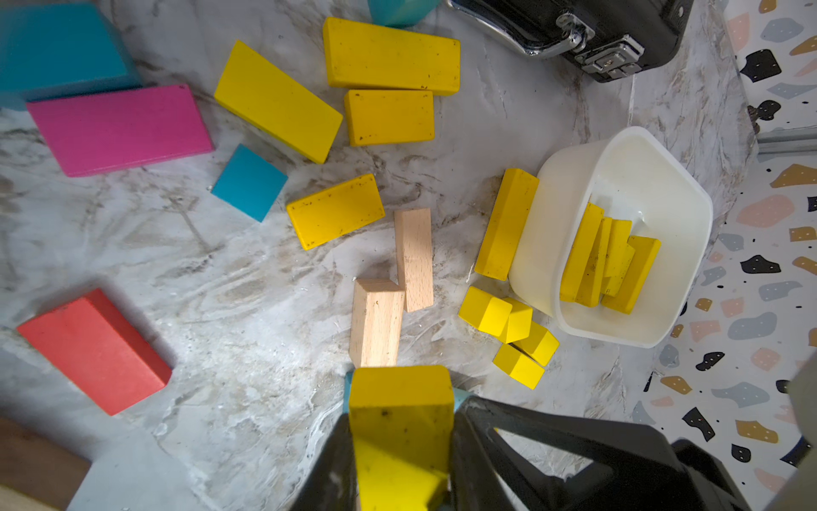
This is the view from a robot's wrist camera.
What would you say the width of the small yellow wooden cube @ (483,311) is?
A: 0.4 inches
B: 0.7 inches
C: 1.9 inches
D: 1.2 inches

D

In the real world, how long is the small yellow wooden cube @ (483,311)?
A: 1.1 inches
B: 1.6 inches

B

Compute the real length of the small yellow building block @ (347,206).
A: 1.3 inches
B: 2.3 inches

B

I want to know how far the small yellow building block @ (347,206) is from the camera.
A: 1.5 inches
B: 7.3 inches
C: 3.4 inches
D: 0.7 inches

B

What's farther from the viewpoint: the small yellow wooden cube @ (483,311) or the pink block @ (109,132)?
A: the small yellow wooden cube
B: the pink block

A

